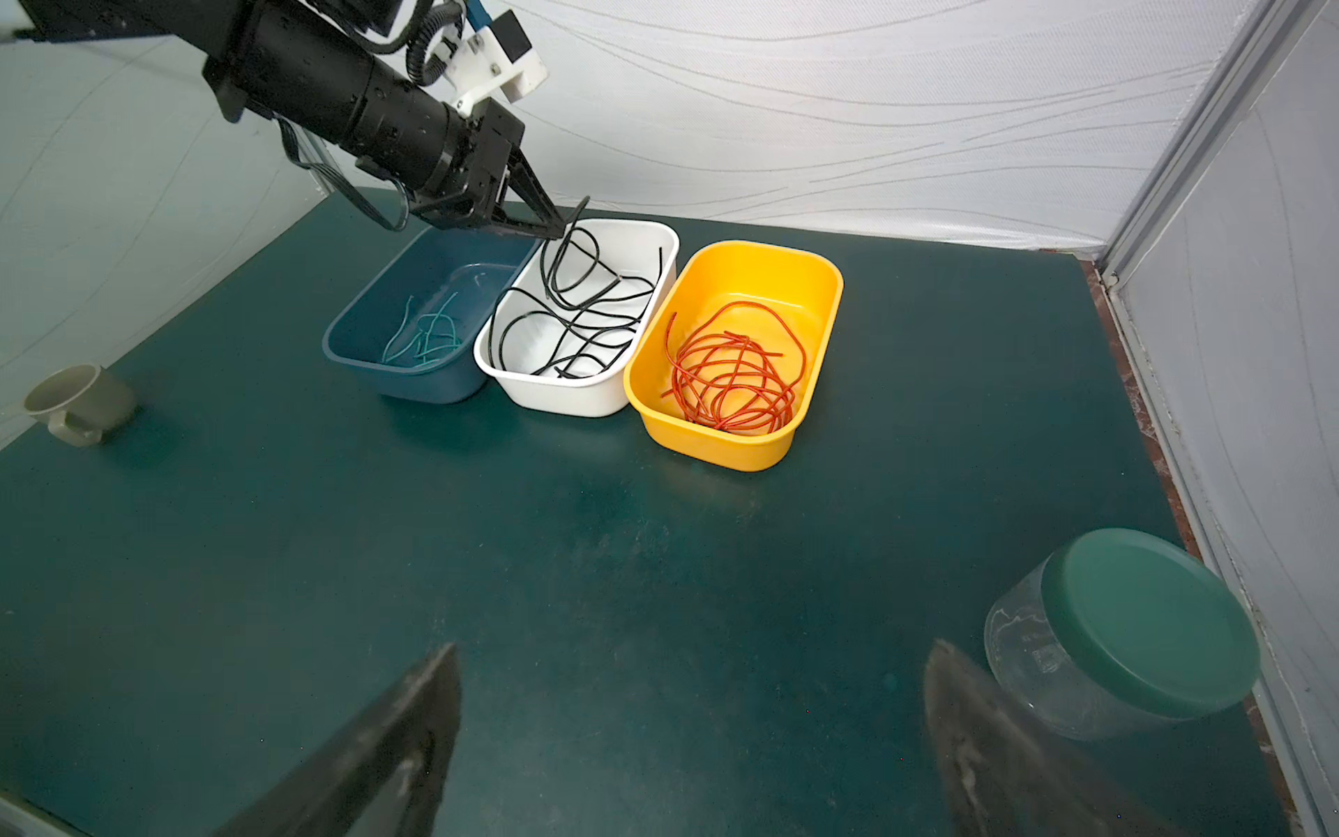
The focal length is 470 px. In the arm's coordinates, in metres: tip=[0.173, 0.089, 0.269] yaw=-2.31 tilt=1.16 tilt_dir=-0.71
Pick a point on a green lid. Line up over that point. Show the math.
Green lid: at (1151, 623)
Spot straight below the gripper: (720, 774)
Gap right in the picture ≈ 0.211 m
Gap up in the picture ≈ 0.045 m
Picture right, in the arm's axes = (cos(yaw), sin(yaw)) = (cos(-2.31), sin(-2.31)) = (-0.674, -0.739)
Picture up, in the arm's axes = (-sin(yaw), cos(yaw)) = (0.739, -0.674)
Move = gap right × picture right + gap up × picture up = 0.211 × (-0.674, -0.739) + 0.045 × (0.739, -0.674) = (-0.109, -0.186) m
Goal = tip + move = (0.173, 0.089) + (-0.109, -0.186) = (0.064, -0.097) m
Length of the move = √((-0.109)² + (-0.186)²) = 0.216 m
Lined up before moving (within 0.02 m)? 0.216 ≥ 0.02, so no
